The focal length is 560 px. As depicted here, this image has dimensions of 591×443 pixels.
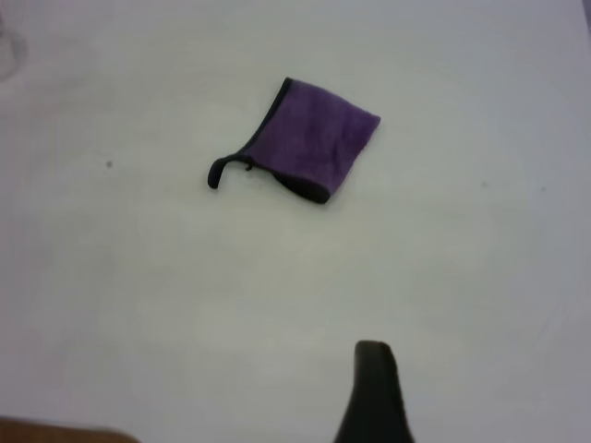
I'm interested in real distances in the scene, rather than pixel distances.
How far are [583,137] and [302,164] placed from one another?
300 mm

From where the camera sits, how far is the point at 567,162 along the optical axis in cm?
58.2

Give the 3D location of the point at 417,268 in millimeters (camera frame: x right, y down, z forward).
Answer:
(117, 39, 519)

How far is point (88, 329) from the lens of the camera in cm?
48.1

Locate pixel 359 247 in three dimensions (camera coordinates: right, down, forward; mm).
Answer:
(65, 20, 527)

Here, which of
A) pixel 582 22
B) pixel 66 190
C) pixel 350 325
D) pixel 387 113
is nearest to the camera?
pixel 350 325

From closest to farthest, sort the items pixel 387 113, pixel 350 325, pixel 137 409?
pixel 137 409
pixel 350 325
pixel 387 113

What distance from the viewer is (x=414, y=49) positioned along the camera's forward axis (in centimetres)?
65.5

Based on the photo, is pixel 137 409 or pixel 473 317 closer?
pixel 137 409

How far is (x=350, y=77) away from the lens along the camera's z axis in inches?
24.85

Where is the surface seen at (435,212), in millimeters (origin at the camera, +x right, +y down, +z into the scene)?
(141, -13, 548)

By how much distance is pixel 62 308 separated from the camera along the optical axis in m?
0.49

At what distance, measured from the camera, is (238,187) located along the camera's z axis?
0.56 meters

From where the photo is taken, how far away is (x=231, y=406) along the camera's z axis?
0.45 metres

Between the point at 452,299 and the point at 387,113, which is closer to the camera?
the point at 452,299

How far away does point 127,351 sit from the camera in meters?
0.47

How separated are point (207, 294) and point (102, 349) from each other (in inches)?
3.83

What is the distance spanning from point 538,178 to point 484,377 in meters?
0.22

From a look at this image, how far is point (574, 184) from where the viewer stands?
22.43 inches

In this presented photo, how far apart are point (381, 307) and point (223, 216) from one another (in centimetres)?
17.2

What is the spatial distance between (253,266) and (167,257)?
79mm

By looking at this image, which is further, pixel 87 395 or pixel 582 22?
pixel 582 22

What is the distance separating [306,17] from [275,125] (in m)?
0.17
